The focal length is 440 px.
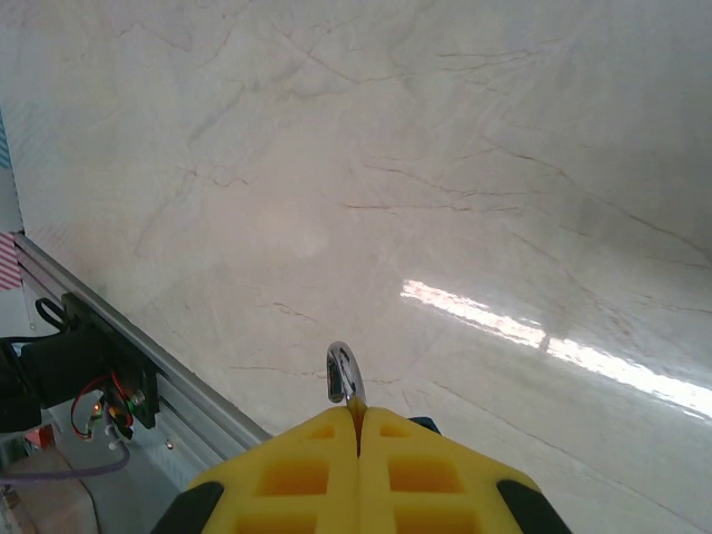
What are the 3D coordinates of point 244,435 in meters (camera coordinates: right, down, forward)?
(-0.071, 0.111, 0.289)

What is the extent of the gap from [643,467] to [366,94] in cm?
15.9

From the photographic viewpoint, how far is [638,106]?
11.5 centimetres

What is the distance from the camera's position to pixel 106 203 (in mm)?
366

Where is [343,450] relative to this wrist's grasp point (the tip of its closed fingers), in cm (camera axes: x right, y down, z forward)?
(-0.3, -0.5, -2.0)

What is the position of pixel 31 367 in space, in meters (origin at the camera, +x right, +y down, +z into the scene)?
(-0.275, 0.085, 0.372)

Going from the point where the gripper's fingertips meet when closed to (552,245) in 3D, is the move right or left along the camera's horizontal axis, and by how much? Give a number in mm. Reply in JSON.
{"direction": "right", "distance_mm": 62}

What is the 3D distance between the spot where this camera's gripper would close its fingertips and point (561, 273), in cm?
8.5

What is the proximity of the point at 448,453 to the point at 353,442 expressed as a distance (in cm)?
1.6

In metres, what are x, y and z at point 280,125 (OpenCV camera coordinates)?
(-0.033, -0.068, 0.206)

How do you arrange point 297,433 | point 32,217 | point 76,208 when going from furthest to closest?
point 32,217, point 76,208, point 297,433

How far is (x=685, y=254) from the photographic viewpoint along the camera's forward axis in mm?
115

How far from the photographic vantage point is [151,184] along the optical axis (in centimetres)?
30.4

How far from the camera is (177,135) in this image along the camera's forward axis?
26.7cm

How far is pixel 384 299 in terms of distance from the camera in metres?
0.187

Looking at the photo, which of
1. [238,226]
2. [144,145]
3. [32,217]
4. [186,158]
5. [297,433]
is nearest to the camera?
[297,433]

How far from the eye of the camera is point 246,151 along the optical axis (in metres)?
0.227

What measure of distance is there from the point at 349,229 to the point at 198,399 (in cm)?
21.0

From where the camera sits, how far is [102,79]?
0.319 meters

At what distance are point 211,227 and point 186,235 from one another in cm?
3.3

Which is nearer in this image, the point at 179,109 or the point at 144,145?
the point at 179,109

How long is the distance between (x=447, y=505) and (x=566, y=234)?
0.332ft

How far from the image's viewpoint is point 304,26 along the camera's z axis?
0.602ft

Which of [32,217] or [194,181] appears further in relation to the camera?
[32,217]

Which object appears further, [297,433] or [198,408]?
[198,408]

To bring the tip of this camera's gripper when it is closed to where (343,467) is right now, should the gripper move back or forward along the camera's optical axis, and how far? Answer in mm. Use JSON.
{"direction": "back", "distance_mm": 25}

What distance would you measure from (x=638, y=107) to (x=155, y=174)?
279 mm
